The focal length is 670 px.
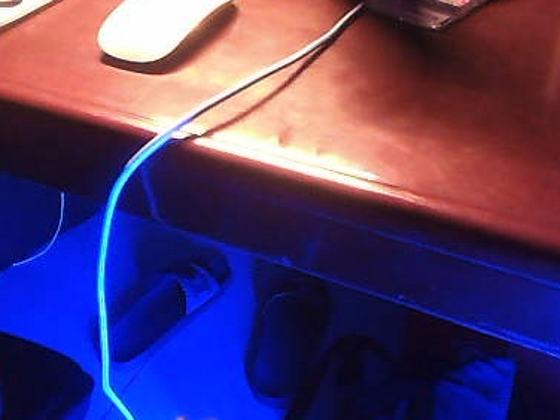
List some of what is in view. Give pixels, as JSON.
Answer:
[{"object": "glowing cable", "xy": [103, 279]}]

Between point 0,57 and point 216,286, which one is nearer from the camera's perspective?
point 0,57

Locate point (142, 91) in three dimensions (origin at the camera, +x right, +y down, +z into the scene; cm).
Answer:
(-7.9, -6.8, 38.3)

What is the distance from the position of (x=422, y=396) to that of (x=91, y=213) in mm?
942

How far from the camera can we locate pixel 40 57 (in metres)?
0.415

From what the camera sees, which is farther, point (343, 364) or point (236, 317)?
point (236, 317)

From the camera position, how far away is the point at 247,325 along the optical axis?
1.270 m

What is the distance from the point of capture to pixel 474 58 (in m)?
0.404

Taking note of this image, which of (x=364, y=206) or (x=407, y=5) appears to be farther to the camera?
(x=407, y=5)

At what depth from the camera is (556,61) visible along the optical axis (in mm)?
398

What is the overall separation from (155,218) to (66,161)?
0.204 ft

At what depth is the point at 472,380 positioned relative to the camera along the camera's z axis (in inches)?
30.65

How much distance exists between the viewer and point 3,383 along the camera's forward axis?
1.747 feet

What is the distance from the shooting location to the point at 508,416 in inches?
30.62

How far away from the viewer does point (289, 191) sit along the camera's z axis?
32.7 centimetres

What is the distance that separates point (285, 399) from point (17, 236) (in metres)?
0.621

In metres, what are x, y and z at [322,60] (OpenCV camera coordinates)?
(0.026, -0.091, 0.408)

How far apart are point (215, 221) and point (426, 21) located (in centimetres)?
20.0
